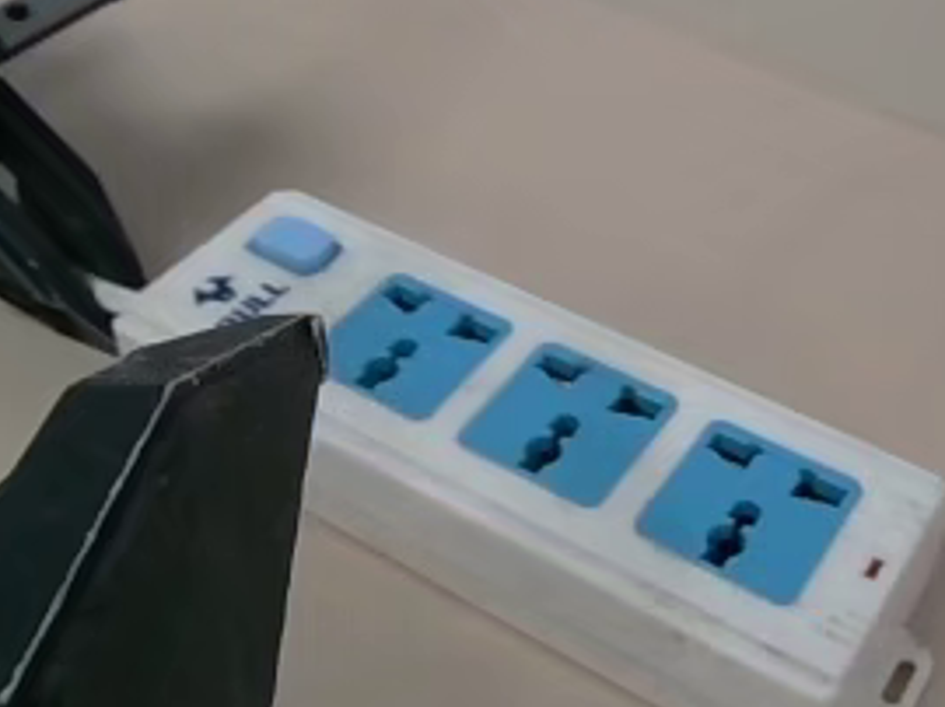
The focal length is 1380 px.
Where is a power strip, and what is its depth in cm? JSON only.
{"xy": [719, 551], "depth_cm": 26.0}
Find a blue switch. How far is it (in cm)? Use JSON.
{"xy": [292, 243], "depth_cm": 31.6}
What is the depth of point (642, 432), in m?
0.27
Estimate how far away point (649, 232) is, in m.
0.38
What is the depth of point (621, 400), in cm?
28.4
